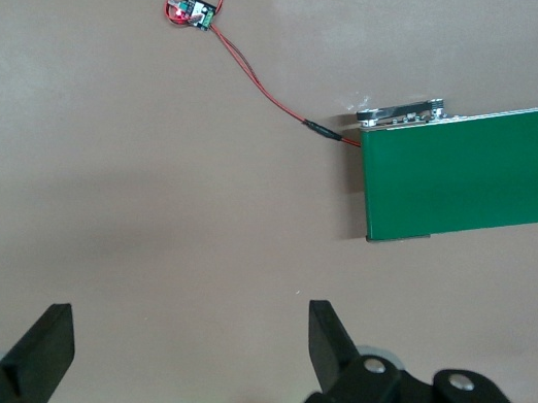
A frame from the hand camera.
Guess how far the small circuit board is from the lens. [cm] 55 cm
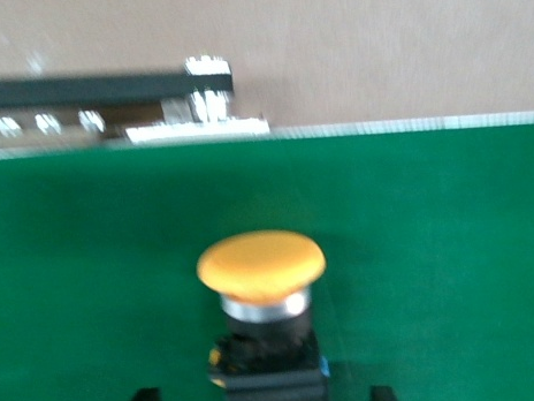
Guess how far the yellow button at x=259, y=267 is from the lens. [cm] 14 cm
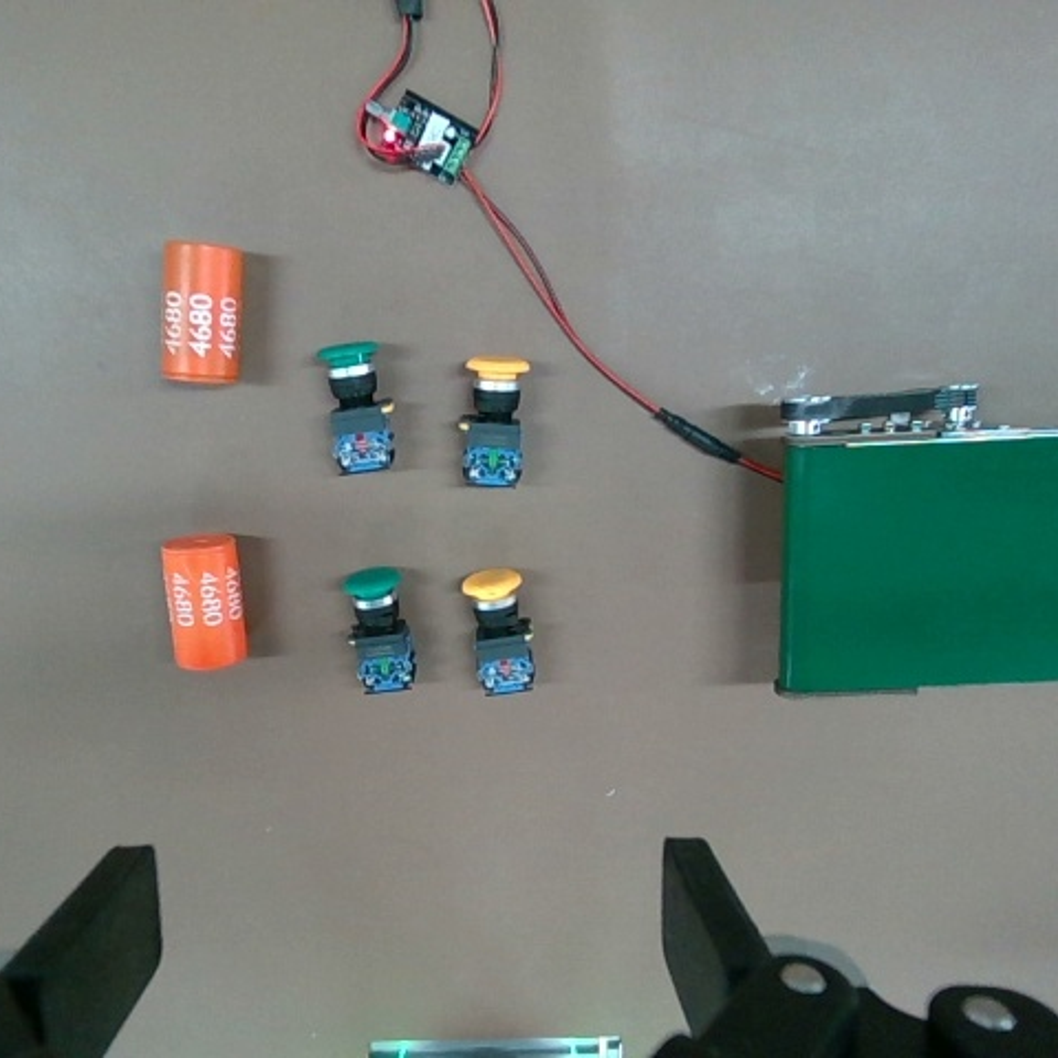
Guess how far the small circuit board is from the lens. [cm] 50 cm
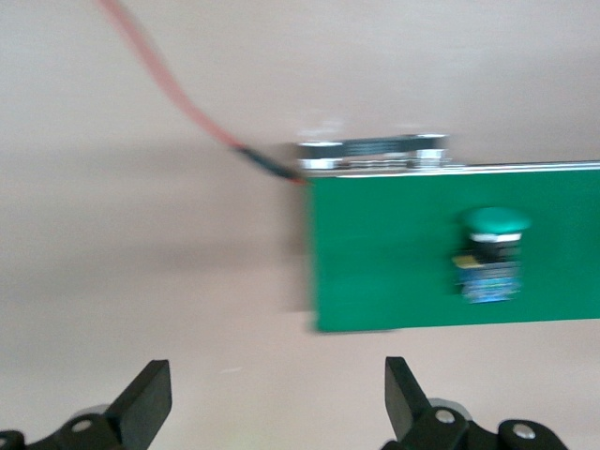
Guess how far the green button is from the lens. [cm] 30 cm
